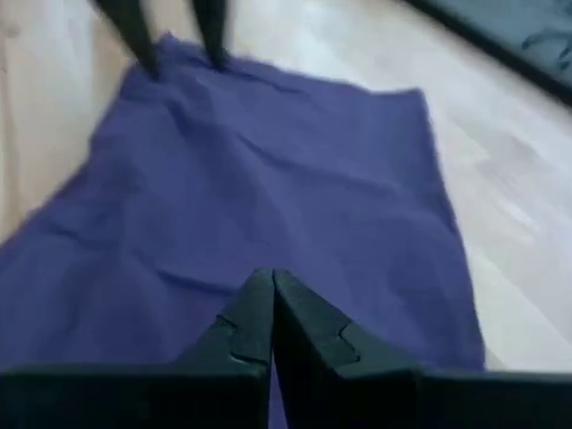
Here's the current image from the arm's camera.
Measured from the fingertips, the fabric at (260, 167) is 140 mm away.
